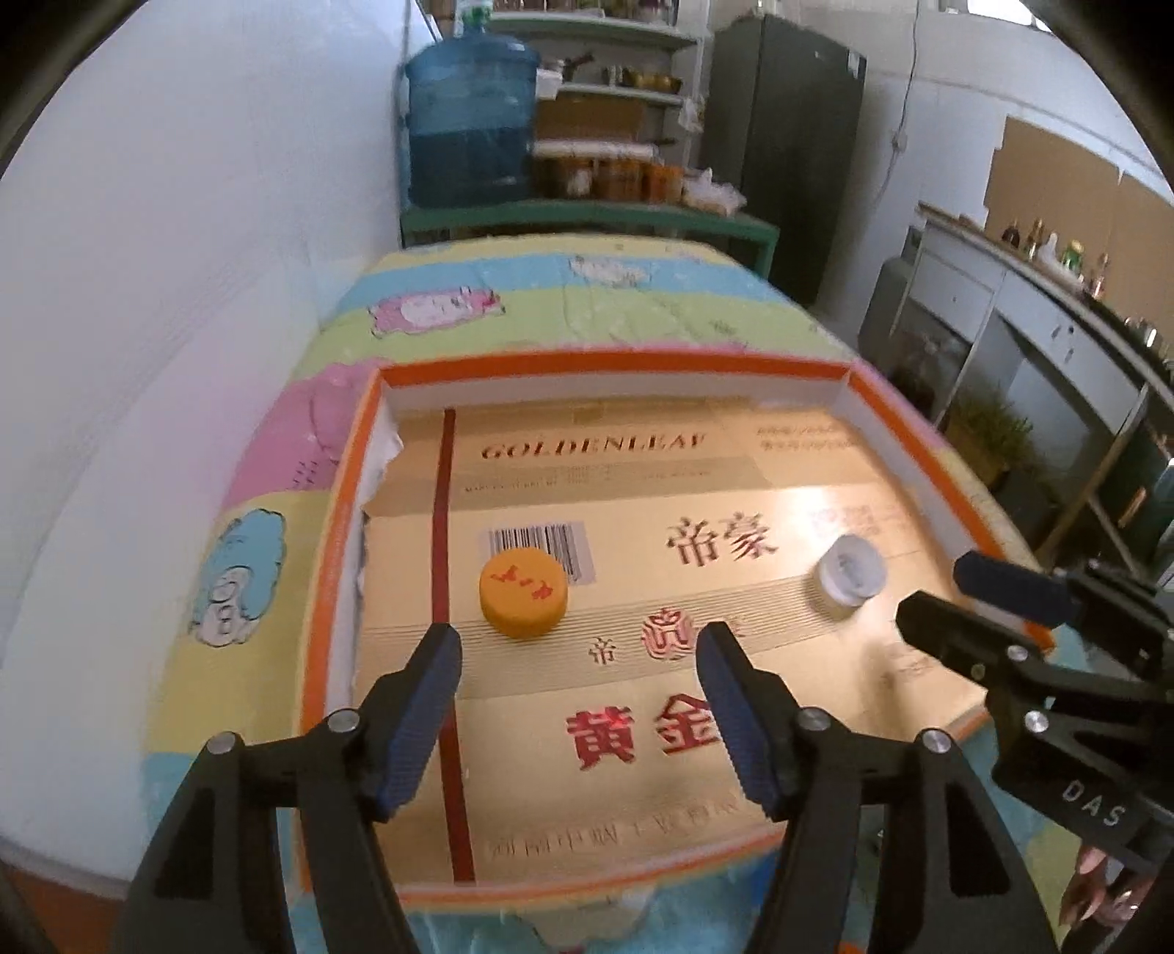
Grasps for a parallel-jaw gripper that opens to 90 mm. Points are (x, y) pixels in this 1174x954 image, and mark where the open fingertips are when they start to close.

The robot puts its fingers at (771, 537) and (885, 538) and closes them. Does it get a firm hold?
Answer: No

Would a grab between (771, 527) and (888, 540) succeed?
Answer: No

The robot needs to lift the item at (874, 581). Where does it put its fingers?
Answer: [[809, 536], [892, 615]]

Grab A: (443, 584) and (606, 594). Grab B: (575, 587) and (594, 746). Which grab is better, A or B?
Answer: A

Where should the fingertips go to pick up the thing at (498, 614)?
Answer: [[449, 598], [595, 594]]

